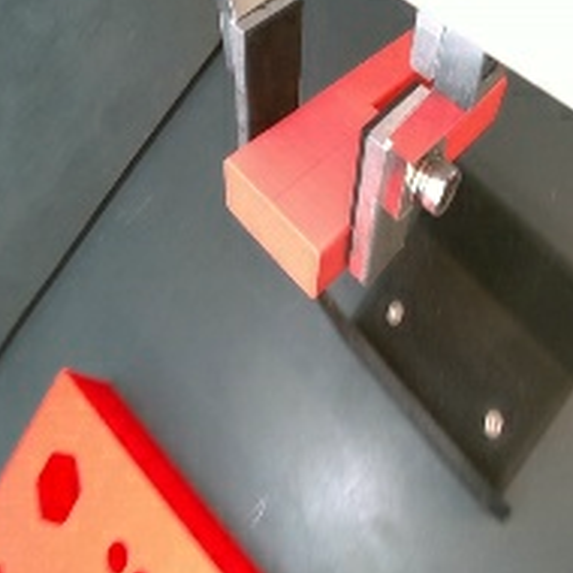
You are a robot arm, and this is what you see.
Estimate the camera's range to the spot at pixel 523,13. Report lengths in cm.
6.9 cm
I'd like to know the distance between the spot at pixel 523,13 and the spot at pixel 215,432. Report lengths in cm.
29.8 cm
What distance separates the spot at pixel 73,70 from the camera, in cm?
36.8 cm
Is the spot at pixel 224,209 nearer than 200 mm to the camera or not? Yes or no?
no
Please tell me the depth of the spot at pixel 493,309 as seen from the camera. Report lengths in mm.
290 mm
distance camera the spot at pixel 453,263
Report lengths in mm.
303 mm
